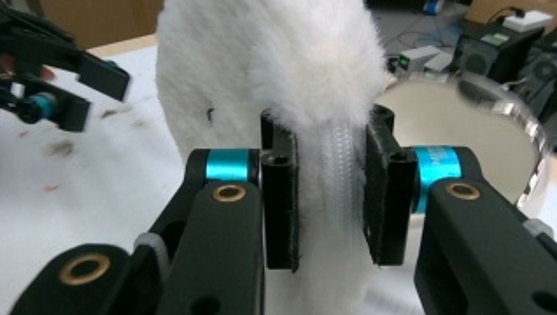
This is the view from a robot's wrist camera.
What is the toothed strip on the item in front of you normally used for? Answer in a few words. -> Opening and closing fabric items
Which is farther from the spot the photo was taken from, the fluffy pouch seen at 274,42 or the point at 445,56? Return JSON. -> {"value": "point at 445,56"}
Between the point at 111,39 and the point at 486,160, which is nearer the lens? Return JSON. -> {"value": "point at 486,160"}
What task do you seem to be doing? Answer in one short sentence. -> You seem to be gripping and handling a fluffy white item with a zipper.
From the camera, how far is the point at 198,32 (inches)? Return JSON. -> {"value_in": 5.1}
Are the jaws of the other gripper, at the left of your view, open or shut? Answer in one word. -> Open
